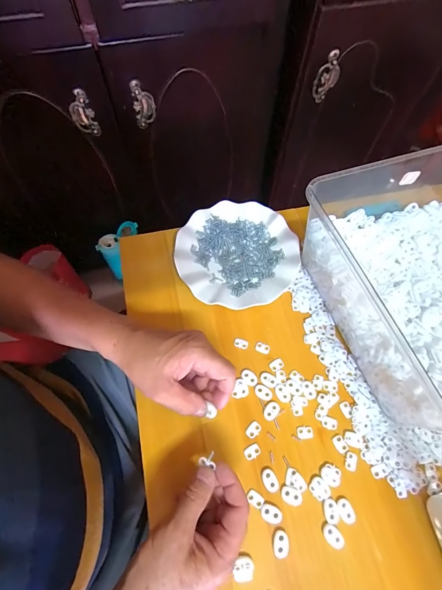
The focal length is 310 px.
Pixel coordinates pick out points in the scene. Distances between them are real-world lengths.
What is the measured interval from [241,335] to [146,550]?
24.7 centimetres

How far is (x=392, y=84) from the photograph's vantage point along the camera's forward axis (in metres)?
0.640

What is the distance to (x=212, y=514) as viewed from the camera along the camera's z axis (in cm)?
30.3

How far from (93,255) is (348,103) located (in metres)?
0.762

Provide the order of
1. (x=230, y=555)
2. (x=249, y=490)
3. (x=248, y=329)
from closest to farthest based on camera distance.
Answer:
1. (x=230, y=555)
2. (x=249, y=490)
3. (x=248, y=329)

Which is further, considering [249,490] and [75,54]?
[75,54]

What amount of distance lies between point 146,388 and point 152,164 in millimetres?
612

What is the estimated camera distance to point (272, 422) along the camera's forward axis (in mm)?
374

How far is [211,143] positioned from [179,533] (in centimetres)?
73.9

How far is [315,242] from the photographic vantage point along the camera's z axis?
0.405 metres

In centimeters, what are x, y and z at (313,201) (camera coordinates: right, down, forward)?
(11.0, -11.1, 36.4)

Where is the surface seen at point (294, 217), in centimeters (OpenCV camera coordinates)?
(12.5, -13.2, 51.8)

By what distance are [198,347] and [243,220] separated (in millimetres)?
263

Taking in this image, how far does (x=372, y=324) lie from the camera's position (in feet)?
1.230

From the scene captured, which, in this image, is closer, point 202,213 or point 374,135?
point 202,213

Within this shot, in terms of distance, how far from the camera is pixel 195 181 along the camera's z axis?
0.819 m

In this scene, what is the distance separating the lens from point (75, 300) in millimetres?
338

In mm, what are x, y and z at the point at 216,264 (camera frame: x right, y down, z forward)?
(-7, -47, 468)

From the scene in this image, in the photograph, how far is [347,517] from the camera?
331mm

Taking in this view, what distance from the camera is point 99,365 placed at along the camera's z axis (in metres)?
0.464

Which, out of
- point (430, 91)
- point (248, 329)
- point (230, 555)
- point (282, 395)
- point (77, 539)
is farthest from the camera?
point (430, 91)

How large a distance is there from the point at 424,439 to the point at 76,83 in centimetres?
75.1

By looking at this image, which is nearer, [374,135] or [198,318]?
[198,318]
